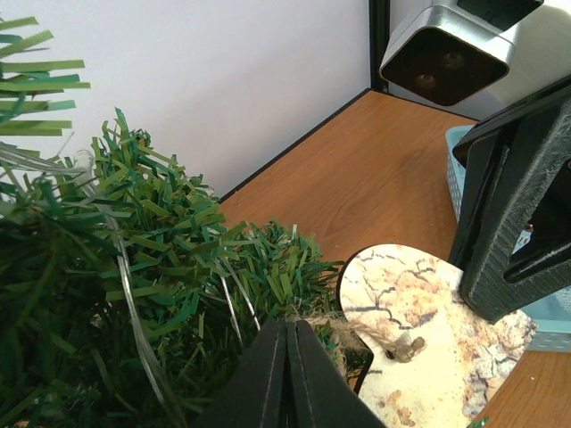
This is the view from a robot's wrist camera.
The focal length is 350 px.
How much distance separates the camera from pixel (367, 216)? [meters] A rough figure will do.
0.52
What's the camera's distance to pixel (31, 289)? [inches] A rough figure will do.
3
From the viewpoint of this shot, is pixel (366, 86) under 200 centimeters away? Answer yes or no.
Yes.
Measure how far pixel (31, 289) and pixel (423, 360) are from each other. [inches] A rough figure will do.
5
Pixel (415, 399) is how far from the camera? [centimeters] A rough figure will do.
12
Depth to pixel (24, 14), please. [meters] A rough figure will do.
0.35
